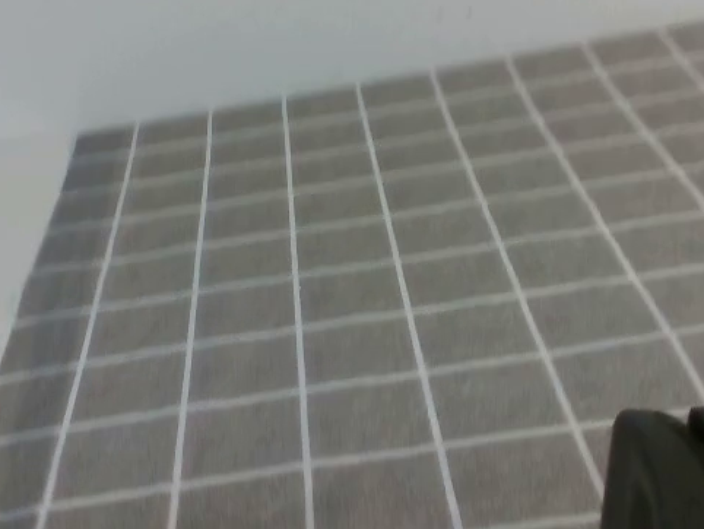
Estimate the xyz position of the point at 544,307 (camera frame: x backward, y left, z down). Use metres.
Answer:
(-0.392, -0.085, 0.019)

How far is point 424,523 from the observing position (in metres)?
0.31

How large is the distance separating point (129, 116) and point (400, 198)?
228 millimetres

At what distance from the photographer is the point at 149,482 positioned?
1.117ft

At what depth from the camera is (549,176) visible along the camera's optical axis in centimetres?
47.9

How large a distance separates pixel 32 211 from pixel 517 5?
34.1 centimetres

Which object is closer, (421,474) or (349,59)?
(421,474)

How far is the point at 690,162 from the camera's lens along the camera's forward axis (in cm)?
47.0

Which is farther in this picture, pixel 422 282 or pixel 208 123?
pixel 208 123

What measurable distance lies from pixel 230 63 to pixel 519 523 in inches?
15.36

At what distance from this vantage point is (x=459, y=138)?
1.730 ft

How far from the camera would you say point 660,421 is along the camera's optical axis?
0.11 metres

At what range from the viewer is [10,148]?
1.955 ft

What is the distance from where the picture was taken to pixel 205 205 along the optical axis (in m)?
0.50

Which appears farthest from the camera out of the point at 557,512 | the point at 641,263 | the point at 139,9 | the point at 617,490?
the point at 139,9

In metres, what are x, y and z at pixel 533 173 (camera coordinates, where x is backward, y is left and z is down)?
(-0.484, -0.099, -0.050)

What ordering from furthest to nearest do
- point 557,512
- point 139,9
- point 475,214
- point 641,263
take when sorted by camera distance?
point 139,9, point 475,214, point 641,263, point 557,512

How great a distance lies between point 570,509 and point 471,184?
0.22 metres

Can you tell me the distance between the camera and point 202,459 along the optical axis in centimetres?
34.6

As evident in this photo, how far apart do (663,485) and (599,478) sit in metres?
0.24

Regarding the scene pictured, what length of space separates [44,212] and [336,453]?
0.27 m

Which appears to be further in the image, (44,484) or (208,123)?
(208,123)

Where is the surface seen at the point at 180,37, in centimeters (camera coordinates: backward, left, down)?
(-57.6, 11.3, -14.9)
